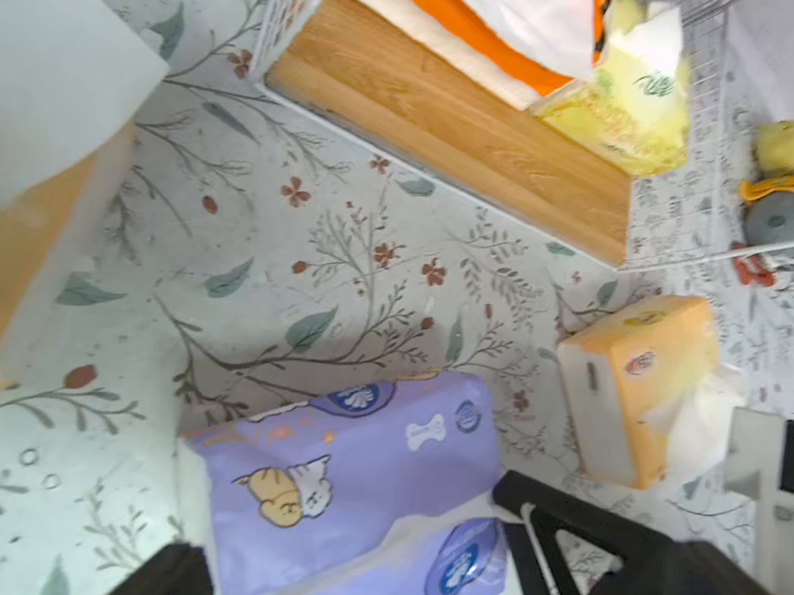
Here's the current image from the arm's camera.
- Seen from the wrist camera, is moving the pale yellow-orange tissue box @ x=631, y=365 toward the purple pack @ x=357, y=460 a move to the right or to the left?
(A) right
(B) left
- (B) left
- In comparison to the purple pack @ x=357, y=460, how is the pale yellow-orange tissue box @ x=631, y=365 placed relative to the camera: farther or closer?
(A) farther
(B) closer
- (A) farther
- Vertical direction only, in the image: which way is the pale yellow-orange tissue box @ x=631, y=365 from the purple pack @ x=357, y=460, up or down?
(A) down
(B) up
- (B) up
